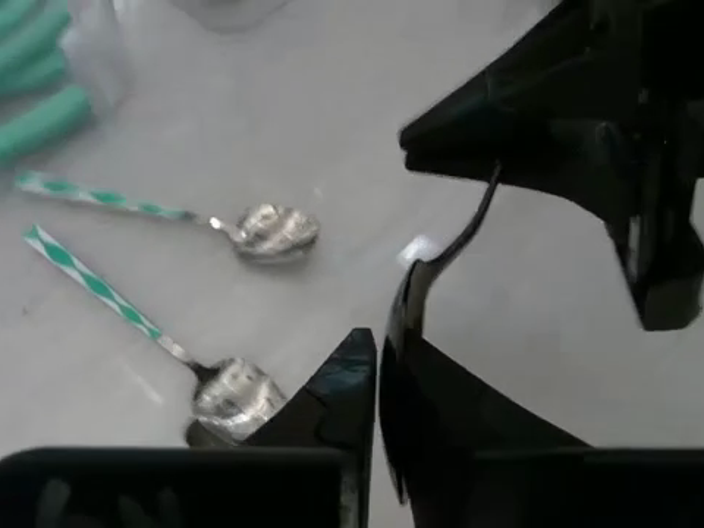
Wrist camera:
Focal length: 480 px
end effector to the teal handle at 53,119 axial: 19 cm
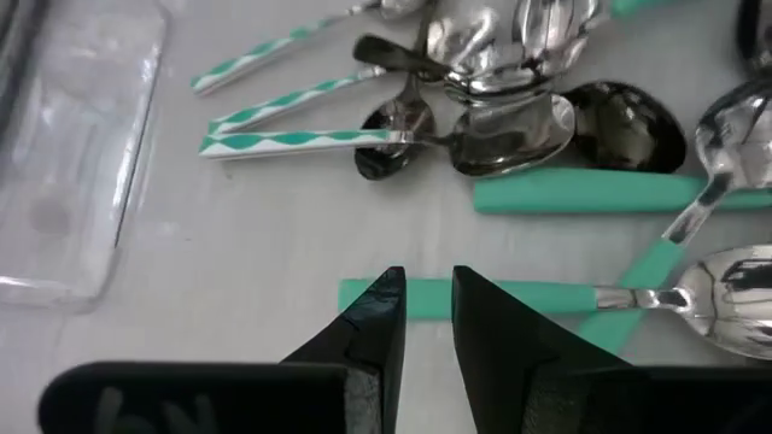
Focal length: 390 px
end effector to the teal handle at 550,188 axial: 7 cm
